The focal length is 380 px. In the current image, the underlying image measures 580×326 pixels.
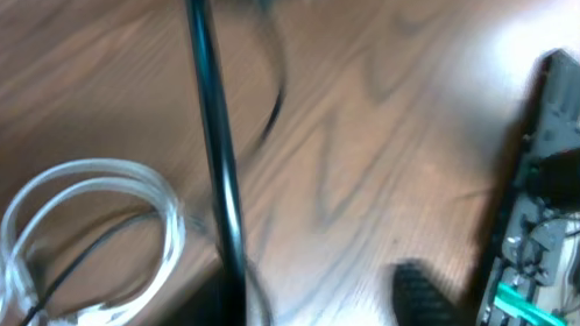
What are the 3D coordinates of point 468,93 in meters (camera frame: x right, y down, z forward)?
(0.205, -0.079, 0.415)

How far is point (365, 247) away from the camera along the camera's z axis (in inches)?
13.25

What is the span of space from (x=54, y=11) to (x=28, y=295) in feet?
0.707

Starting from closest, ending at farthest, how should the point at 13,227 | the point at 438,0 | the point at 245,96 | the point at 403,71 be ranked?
the point at 13,227 < the point at 245,96 < the point at 403,71 < the point at 438,0

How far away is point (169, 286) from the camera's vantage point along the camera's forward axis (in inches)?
11.31

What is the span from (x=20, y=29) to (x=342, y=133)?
0.275 meters

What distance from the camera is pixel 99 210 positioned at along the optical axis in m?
0.287

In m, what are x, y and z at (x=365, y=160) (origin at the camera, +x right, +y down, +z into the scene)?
(0.072, -0.003, 0.358)

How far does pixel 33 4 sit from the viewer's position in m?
0.309

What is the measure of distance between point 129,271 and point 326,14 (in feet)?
0.975

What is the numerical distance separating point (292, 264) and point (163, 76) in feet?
0.626

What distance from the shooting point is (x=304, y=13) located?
0.380 m

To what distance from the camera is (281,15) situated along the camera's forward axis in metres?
0.371

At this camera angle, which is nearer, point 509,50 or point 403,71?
point 403,71

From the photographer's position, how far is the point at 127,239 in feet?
0.943

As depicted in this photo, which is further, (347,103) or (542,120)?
(542,120)

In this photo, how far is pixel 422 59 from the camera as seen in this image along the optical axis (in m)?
0.408
